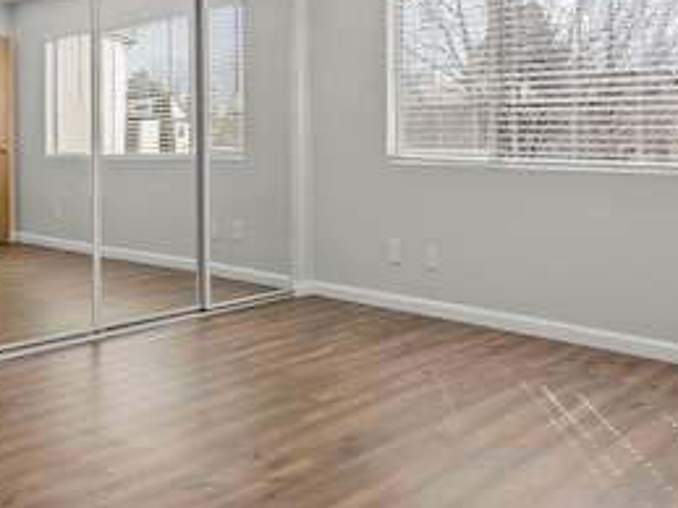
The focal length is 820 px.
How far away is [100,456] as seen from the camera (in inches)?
113

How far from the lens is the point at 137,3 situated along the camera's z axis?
4544mm

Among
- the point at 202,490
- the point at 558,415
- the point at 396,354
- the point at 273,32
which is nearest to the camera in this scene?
the point at 202,490

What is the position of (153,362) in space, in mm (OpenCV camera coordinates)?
(-921, 533, 4058)

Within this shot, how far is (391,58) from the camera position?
5327mm

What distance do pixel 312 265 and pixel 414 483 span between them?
309cm

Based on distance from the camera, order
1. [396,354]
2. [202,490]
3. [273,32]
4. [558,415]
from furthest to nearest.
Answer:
[273,32] → [396,354] → [558,415] → [202,490]

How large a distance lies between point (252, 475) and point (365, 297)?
2.89 meters

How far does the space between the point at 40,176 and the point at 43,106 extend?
383 millimetres

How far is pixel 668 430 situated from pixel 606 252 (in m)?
1.34

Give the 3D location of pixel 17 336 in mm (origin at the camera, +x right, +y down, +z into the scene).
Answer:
(-1655, 435, 4100)

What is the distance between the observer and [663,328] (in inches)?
180

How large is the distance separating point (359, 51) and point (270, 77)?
0.61 meters

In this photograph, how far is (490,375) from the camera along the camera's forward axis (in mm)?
4144

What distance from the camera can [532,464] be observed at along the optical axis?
310cm

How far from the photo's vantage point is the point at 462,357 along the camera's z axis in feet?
14.6

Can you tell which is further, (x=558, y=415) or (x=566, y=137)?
(x=566, y=137)

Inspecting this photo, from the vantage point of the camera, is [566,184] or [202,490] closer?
[202,490]

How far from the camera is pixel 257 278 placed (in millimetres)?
5562

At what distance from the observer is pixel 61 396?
11.4 ft

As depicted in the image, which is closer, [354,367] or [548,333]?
[354,367]

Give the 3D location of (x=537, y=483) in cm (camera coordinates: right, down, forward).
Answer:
(60, 72, 295)

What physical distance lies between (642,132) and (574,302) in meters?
0.97
